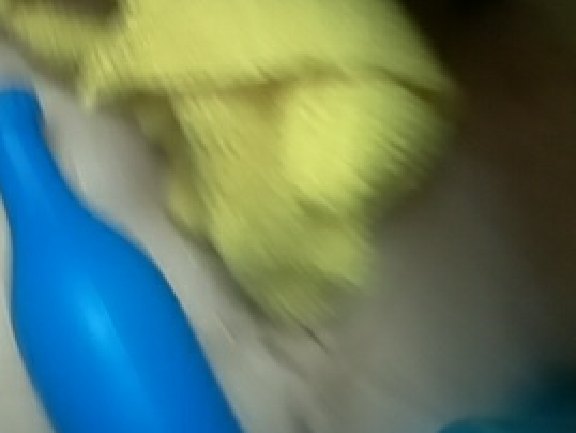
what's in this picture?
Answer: it's a blurry close-up of a crumpled yellow cloth and a smooth blue bottle-shaped object on a pale surface, with a dark area off to the right.
Camera distance of the blue bottle seen at column 138, row 427?
Answer: Approx. 0.123 metres.
Is the yellow cloth seen at column 253, row 106 farther from the camera than the spot at column 444, row 18? Yes or no?
Answer: No.
Using depth, how far is the yellow cloth seen at column 253, row 106 from the blue bottle seen at column 138, row 427?
Answer: Approx. 0.060 metres.
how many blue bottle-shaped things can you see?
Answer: there's just one.
In three-dimensional space, how far apart are the spot at column 444, row 18 and the spot at column 208, row 401?
Answer: Approx. 0.087 metres.
